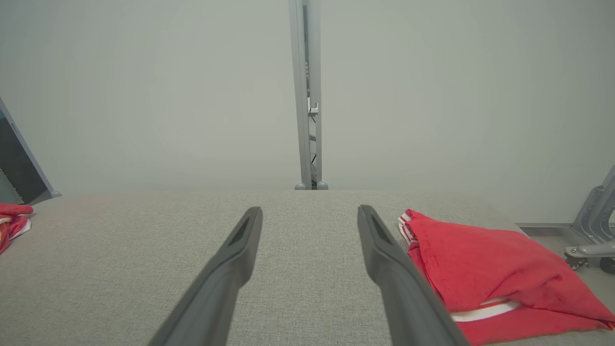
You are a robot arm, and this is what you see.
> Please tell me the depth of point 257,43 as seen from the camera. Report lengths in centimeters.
63.8 cm
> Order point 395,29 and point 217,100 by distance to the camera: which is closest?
point 395,29
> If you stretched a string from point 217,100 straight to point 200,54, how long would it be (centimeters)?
12.5 cm
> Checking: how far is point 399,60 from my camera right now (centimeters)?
63.4 cm
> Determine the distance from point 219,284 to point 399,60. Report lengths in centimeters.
73.4 cm
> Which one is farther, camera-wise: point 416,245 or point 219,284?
point 416,245
